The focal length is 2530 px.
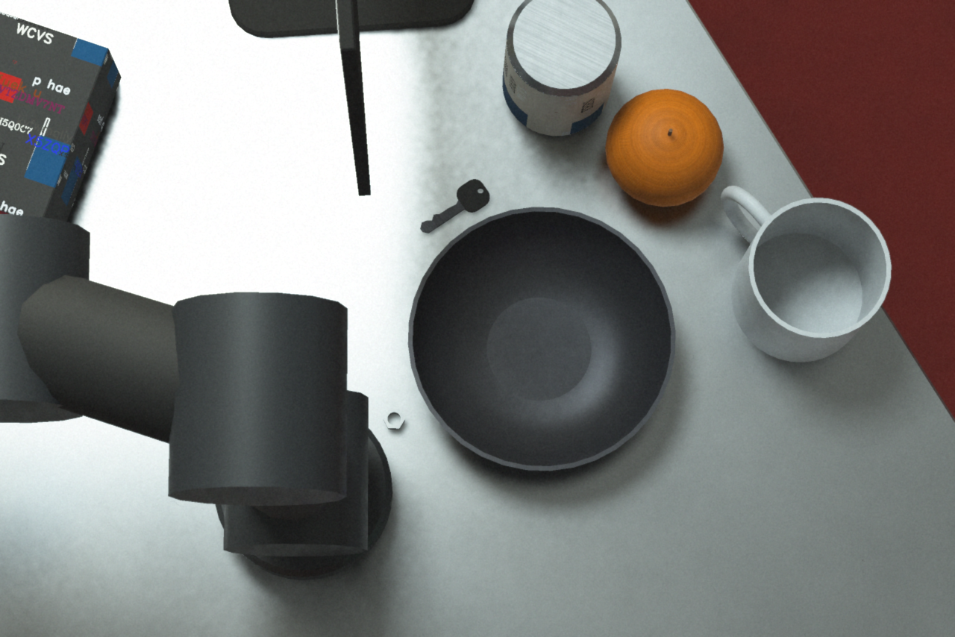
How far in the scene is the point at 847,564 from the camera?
1679mm

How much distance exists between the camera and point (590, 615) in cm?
167.0

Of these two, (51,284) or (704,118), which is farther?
(704,118)

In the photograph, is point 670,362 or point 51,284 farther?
point 670,362

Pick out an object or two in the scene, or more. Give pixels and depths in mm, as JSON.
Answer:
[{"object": "nut", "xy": [389, 414], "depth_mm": 1685}, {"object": "mug", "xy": [806, 274], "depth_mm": 1710}]

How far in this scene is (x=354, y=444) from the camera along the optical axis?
5.090 feet

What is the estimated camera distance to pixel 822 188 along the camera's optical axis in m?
2.52

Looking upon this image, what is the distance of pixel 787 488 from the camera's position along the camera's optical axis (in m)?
1.69

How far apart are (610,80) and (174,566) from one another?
429mm

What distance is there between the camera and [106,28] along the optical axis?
5.695 feet

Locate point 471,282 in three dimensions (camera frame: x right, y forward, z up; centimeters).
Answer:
(-0.4, 169.5, 2.4)

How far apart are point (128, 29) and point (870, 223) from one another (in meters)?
0.52

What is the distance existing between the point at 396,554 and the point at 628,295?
23.1 centimetres

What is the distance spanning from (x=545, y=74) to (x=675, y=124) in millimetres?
97

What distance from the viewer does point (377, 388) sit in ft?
5.56

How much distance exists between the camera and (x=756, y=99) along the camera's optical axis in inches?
99.92

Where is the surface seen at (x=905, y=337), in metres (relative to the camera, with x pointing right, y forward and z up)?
(0.422, 2.497, -0.019)
